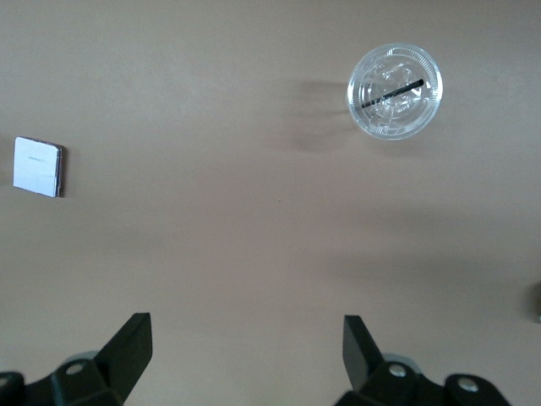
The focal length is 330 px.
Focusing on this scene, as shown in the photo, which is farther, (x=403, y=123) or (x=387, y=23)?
(x=387, y=23)

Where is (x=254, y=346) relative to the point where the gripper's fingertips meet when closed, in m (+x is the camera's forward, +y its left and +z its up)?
(0.415, 0.022, -0.192)

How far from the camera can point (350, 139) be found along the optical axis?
494 millimetres

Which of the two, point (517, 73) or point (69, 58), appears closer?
point (517, 73)

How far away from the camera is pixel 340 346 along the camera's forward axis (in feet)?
1.85

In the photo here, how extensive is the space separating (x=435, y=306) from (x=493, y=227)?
0.15m

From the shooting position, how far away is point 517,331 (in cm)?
53.1

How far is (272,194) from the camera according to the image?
521 millimetres

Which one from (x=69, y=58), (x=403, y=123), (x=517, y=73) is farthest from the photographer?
(x=69, y=58)

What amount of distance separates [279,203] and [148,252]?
0.24 meters

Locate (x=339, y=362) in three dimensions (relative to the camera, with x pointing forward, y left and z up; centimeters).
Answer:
(57.0, -11.7, -27.7)

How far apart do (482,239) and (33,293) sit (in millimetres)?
781

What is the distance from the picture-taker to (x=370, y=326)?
551 millimetres

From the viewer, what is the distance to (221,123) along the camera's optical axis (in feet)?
1.66

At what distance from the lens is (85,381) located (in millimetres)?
100

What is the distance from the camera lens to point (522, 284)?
1.691 ft

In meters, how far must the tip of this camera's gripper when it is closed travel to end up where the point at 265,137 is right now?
0.38

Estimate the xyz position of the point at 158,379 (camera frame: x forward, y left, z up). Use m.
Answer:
(0.611, 0.215, -0.330)

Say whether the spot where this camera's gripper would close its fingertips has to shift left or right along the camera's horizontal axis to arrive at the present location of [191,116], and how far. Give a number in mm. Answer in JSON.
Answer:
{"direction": "left", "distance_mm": 115}

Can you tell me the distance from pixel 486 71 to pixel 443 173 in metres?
0.15

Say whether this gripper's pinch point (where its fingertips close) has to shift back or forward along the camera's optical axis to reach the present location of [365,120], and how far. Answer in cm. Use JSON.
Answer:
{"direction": "forward", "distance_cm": 19.9}

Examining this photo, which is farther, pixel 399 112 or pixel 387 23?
pixel 387 23

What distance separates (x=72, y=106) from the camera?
520 millimetres

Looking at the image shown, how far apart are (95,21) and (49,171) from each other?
24.7cm

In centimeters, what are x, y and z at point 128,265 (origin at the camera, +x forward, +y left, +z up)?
(56.8, 25.2, -10.6)

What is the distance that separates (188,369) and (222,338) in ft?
0.31

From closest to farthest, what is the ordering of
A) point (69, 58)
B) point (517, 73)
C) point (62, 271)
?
1. point (517, 73)
2. point (69, 58)
3. point (62, 271)
